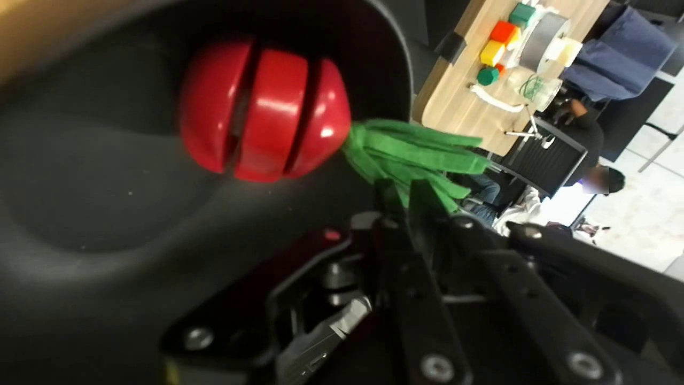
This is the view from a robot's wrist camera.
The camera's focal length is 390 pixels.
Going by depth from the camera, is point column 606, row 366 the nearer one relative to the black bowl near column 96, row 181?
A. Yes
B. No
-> A. Yes
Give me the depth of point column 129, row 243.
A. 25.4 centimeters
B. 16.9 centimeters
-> B. 16.9 centimeters
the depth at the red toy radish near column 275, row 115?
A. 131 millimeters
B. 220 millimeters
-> A. 131 millimeters
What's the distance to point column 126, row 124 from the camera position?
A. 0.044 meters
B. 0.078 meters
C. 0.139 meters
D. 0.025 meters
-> C. 0.139 meters
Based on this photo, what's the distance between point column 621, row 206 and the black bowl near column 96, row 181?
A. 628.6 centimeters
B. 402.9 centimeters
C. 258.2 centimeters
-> B. 402.9 centimeters
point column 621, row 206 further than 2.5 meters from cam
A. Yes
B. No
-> A. Yes
